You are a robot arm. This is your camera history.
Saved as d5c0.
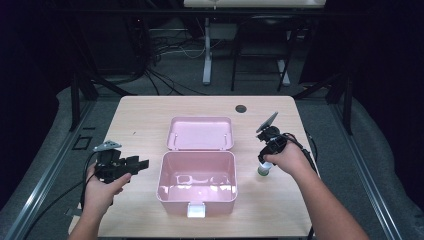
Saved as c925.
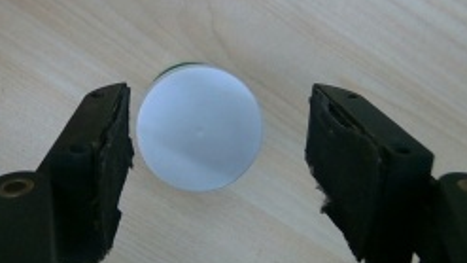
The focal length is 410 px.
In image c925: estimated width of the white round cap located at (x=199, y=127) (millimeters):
39
